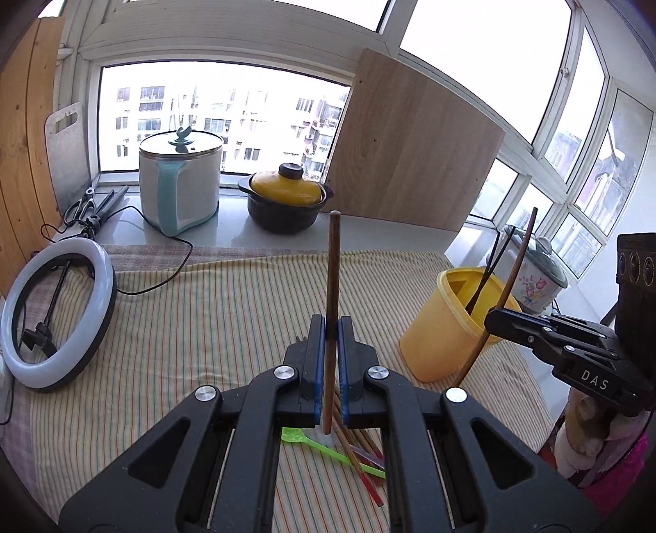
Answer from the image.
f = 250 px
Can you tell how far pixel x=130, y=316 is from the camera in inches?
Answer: ~9.9 inches
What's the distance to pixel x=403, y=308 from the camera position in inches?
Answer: ~16.9 inches
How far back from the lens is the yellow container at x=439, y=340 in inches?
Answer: ~10.9 inches
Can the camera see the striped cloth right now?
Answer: yes
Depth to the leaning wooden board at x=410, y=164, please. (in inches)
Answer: ~23.6 inches
